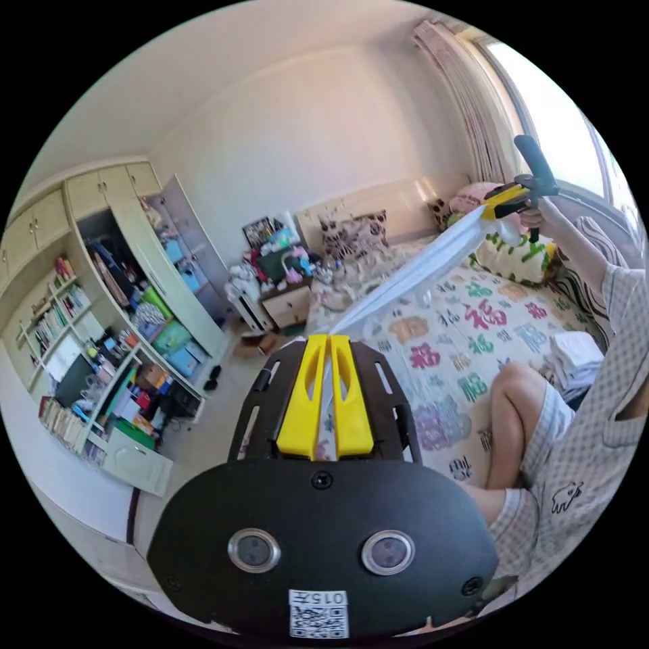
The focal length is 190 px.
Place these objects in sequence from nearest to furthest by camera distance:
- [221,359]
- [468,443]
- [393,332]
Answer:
[468,443]
[393,332]
[221,359]

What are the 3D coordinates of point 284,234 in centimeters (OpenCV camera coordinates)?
(-45.5, -98.6, 179.4)

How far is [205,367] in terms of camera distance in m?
2.065

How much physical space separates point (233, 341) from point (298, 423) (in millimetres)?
2856

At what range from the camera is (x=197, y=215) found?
6.057 feet

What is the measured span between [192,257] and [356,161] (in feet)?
8.090

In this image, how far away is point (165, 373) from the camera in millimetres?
1445

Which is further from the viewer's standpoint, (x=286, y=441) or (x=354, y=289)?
(x=354, y=289)

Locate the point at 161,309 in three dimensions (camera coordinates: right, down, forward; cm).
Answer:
(-183.5, -22.7, 159.0)

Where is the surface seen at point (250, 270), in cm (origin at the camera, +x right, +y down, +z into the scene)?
(-83.3, -64.1, 187.4)

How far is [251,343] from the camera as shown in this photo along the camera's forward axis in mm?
2043

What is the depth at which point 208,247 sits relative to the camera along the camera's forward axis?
6.961ft

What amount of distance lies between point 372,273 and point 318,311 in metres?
0.557

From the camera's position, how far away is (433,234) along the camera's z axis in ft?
5.920

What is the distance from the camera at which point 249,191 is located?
1.741 meters

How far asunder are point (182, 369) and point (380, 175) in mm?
3151

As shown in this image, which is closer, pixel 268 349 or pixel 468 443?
pixel 468 443

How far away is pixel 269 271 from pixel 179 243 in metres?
1.568

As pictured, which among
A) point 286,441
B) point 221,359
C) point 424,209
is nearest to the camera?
point 286,441

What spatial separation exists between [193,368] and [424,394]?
246.0 centimetres

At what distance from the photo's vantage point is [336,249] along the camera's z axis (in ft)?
5.760

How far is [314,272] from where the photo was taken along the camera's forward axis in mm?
1856

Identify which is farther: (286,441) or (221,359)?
(221,359)
